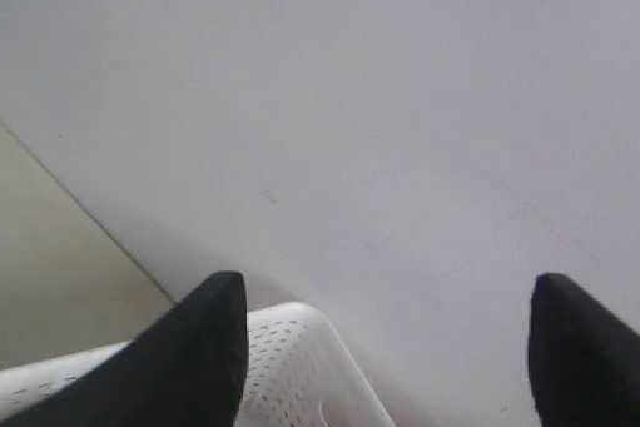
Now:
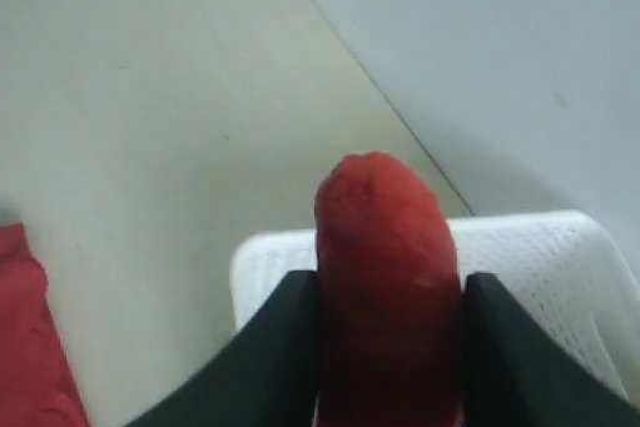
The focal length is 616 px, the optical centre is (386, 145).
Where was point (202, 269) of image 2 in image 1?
out of view
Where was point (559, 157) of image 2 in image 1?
[272, 248]
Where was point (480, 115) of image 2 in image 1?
[193, 218]
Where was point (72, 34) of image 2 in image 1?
out of view
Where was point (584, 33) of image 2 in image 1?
[276, 127]
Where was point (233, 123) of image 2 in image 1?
out of view
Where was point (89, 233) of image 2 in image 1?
out of view
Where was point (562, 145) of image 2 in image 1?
[273, 237]
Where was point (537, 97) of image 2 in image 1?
[244, 192]
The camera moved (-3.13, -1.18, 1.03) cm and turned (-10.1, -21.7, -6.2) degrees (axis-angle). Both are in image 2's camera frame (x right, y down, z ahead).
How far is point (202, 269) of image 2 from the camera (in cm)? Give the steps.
Same point in image 1: out of view, so can't triangulate
Depth ≈ 36.5 cm
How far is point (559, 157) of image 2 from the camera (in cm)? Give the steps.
Same point in image 1: (272, 248)
Lens distortion: small
Corrected for the turn = (272, 248) rotated by (10.1, 21.7, 6.2) degrees = (504, 137)
Parallax in x = 504 - 559 = -55 px
Pixels from centre = 504 - 386 = 118 px
Depth = (focal length · move right - pixels from centre · move ahead) / parallax = (616 · (-3.13) - 118 · 1.03) / (-55) = (-1928.08 - 121.54) / (-55) = -2049.62 / (-55) = 37.3 cm
